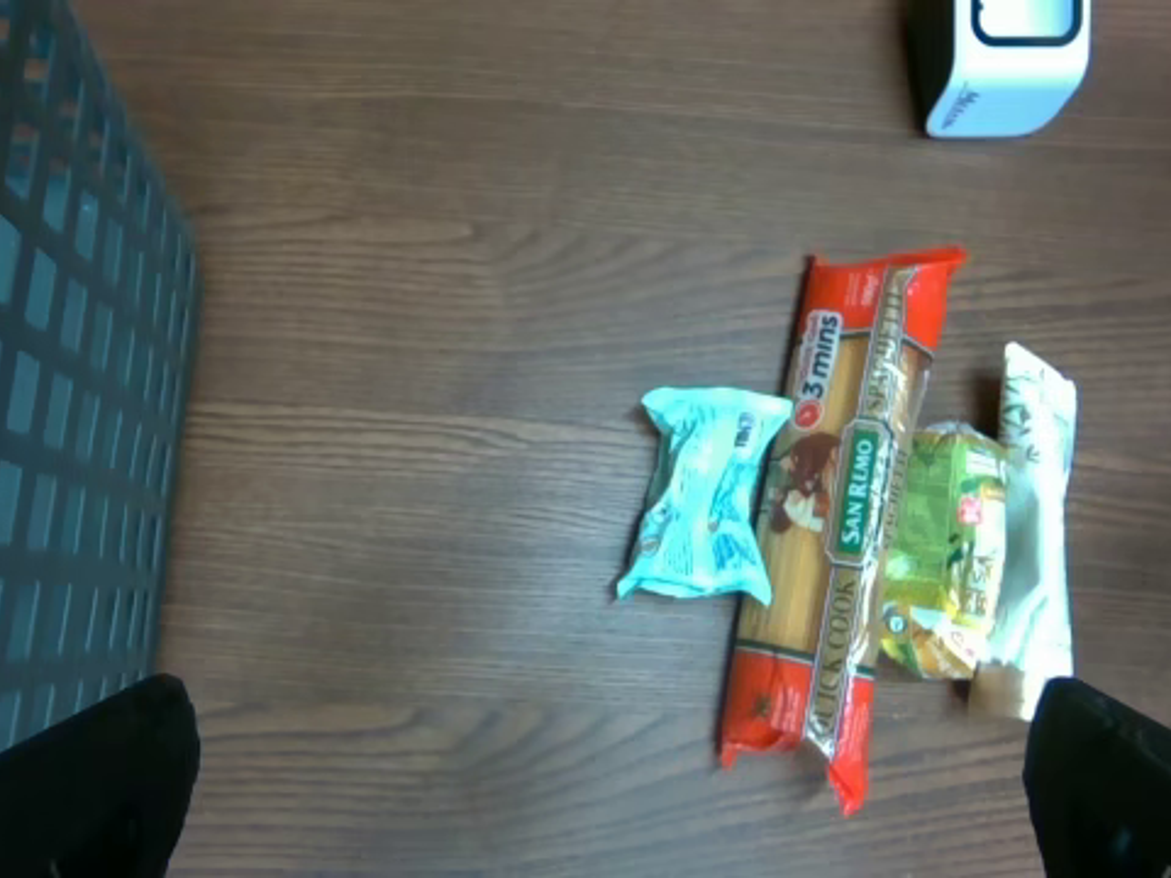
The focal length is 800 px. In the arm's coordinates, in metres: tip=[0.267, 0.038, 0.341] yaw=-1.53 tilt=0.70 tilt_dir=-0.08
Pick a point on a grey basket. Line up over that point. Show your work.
Grey basket: pixel (6, 308)
Where the gripper would land: (526, 653)
Error right in the picture ≈ -0.167 m
Error up in the picture ≈ 0.104 m
Picture right, in the arm's axes = (cos(yaw), sin(yaw)) = (cos(-1.53), sin(-1.53)) = (0.041, -0.999)
Picture up, in the arm's axes = (-sin(yaw), cos(yaw)) = (0.999, 0.041)
Move = error right × picture right + error up × picture up = -0.167 × (0.041, -0.999) + 0.104 × (0.999, 0.041) = (0.097, 0.171) m
Target = tip + move = (0.267, 0.038) + (0.097, 0.171) = (0.364, 0.209) m
Distance to move = √(0.097² + 0.171²) = 0.197 m
Lined up before moving (within 0.02 m)? 0.197 ≥ 0.02, so no
